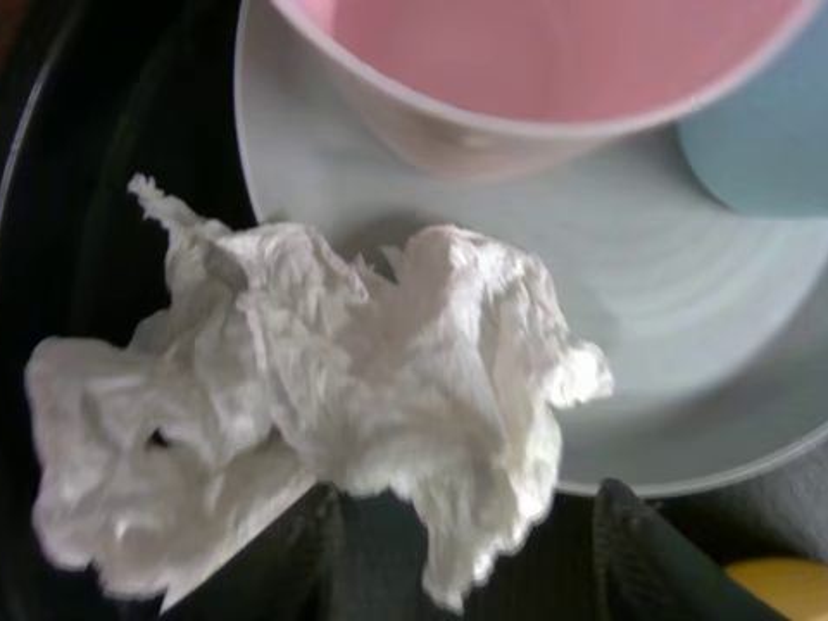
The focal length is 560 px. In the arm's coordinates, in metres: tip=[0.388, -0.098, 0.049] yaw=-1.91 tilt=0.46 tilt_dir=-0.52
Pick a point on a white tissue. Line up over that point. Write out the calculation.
White tissue: pixel (311, 373)
Spot straight below the gripper: (466, 503)
Error right in the image ≈ -0.029 m
Error up in the image ≈ 0.022 m
Image right, in the arm's axes = (cos(yaw), sin(yaw)) = (cos(-1.91), sin(-1.91)) = (-0.333, -0.943)
Image up, in the arm's axes = (-sin(yaw), cos(yaw)) = (0.943, -0.333)
Move = error right × image right + error up × image up = -0.029 × (-0.333, -0.943) + 0.022 × (0.943, -0.333) = (0.030, 0.020) m
Goal = tip + move = (0.388, -0.098) + (0.030, 0.020) = (0.418, -0.078) m
Distance to move = √(0.030² + 0.020²) = 0.036 m
Lined up to begin with (within 0.02 m)? 0.036 ≥ 0.02, so no
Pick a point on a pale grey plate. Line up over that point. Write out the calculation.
Pale grey plate: pixel (756, 318)
Spot straight below the gripper: (466, 503)
Error right in the image ≈ 0.086 m
Error up in the image ≈ 0.032 m
Image right, in the arm's axes = (cos(yaw), sin(yaw)) = (cos(-1.91), sin(-1.91)) = (-0.333, -0.943)
Image up, in the arm's axes = (-sin(yaw), cos(yaw)) = (0.943, -0.333)
Move = error right × image right + error up × image up = 0.086 × (-0.333, -0.943) + 0.032 × (0.943, -0.333) = (0.002, -0.092) m
Goal = tip + move = (0.388, -0.098) + (0.002, -0.092) = (0.390, -0.190) m
Distance to move = √(0.002² + (-0.092)²) = 0.092 m
Lined up to begin with (within 0.02 m)? 0.092 ≥ 0.02, so no
